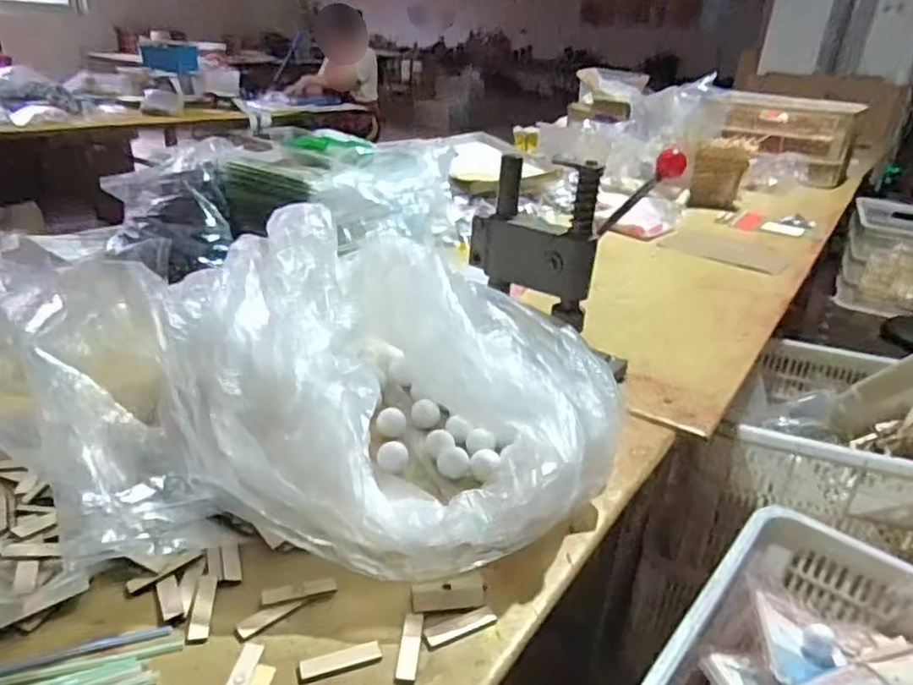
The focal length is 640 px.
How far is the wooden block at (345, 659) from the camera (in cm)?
48.6
